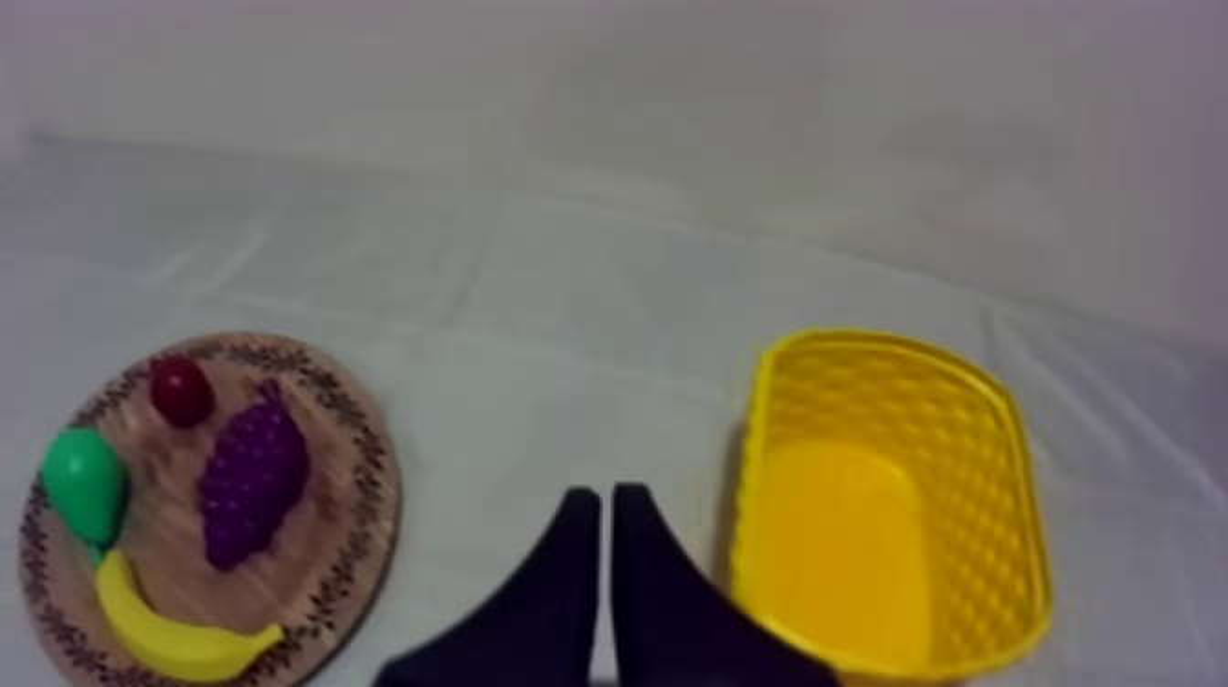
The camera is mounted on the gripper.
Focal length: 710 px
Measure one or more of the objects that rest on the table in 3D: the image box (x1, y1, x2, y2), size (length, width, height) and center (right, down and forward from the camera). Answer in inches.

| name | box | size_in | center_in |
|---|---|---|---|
| yellow plastic basket | [731, 331, 1053, 682] | [8.3, 7.4, 4.1] | [6.1, 4.2, 15.6] |

